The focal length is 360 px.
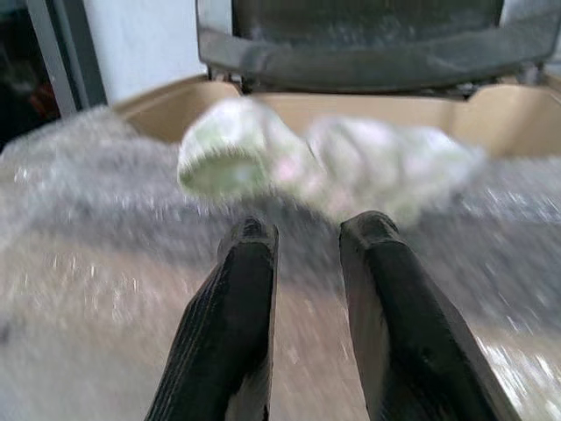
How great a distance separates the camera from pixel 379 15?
442 mm

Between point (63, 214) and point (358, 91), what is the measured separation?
398 mm

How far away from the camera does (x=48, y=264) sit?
18.3 centimetres

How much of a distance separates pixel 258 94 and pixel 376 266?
0.49 m

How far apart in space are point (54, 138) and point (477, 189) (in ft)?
0.87

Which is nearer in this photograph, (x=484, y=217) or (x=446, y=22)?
(x=484, y=217)

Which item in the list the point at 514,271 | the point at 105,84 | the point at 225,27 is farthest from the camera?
the point at 105,84

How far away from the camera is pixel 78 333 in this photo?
178mm

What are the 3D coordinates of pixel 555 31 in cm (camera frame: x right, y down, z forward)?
(29.4, -18.8, 37.6)

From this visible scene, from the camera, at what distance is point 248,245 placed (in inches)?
3.00

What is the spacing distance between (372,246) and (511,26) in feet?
1.46

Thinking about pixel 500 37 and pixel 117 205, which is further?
pixel 500 37

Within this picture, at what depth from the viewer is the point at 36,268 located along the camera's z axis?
0.18m

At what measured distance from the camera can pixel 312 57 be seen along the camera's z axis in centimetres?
47.7

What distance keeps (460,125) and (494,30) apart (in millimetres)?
109

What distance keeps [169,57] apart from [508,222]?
72.9cm

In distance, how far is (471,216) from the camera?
0.14 m

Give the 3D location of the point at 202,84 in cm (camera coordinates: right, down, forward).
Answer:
(-11.4, -17.9, 51.5)

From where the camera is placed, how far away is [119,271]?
0.573 feet

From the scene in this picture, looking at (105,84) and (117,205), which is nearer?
(117,205)

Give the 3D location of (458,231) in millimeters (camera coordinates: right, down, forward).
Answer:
(72, 10, 141)

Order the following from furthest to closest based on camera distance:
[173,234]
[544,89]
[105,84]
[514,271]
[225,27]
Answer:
1. [105,84]
2. [225,27]
3. [544,89]
4. [173,234]
5. [514,271]

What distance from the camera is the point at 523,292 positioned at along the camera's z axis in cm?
12.2
